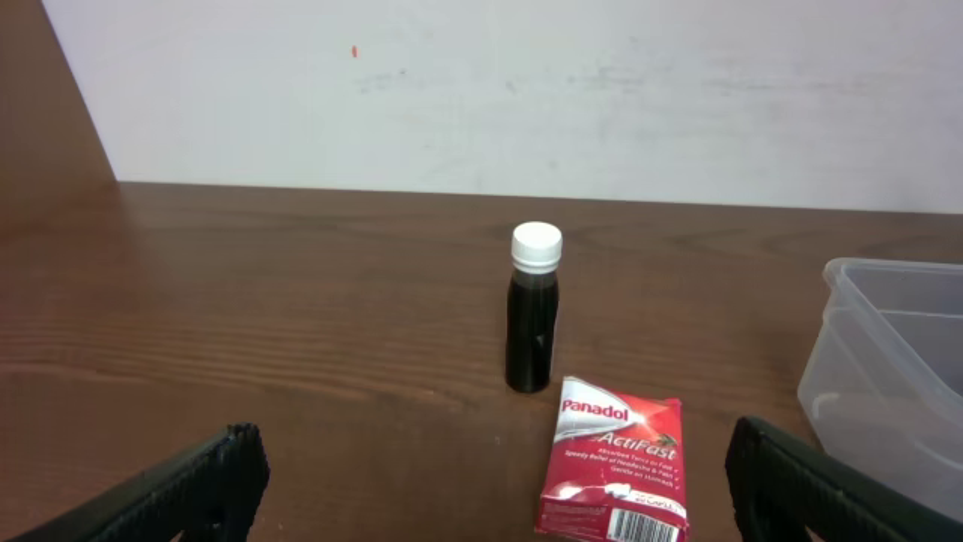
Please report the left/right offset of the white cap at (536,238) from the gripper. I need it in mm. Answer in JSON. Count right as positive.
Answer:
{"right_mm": 30}
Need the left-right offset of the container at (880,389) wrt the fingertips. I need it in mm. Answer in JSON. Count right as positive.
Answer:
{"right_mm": 207}
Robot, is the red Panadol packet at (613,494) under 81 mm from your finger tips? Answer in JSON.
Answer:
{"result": false}
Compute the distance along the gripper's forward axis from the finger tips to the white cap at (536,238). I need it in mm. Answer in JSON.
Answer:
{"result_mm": 196}
